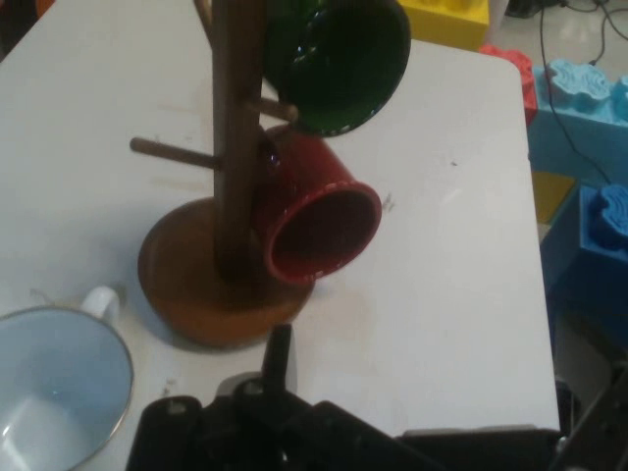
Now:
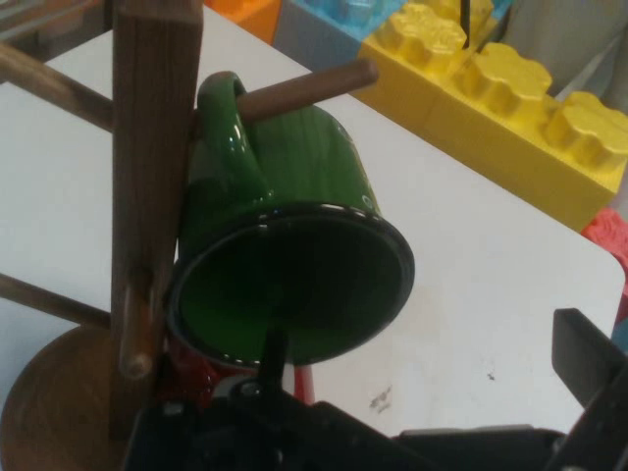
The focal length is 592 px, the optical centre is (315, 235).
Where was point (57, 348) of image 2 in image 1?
[152, 237]
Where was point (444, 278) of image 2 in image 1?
[394, 112]
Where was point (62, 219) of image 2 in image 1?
[95, 160]
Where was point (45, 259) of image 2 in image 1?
[100, 191]
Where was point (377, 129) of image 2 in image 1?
hidden
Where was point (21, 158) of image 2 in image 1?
[35, 128]
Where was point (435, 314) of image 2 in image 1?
[398, 138]
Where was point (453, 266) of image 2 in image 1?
[397, 102]
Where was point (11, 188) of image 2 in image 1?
[42, 152]
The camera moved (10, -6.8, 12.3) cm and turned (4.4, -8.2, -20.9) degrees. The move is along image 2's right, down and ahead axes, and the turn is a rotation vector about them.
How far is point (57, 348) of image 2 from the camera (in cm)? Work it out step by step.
In image 1: (152, 237)
Lens distortion: small
Corrected for the turn = (152, 237) rotated by (-4.4, 8.2, 20.9) degrees = (240, 239)
Disparity in x = 240 - 57 = 183 px
Pixels from centre = 240 - 315 = -75 px
Depth = (focal length * move right - pixels from centre * move ahead) / disparity = (592 * 10 - (-75) * 12.3) / 183 = (5920 - (-922.5)) / 183 = 6842.5 / 183 = 37.4 cm
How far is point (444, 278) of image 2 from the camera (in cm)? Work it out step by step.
In image 1: (394, 112)
Lens distortion: small
Corrected for the turn = (394, 112) rotated by (-4.4, 8.2, 20.9) degrees = (511, 207)
Disparity in y = 207 - 278 = -71 px
Pixels from centre = 207 - 235 = -28 px
Depth = (focal length * move down - pixels from centre * move ahead) / disparity = (592 * (-6.8) - (-28) * 12.3) / (-71) = (-4025.6 - (-344.4)) / (-71) = -3681.2 / (-71) = 51.8 cm
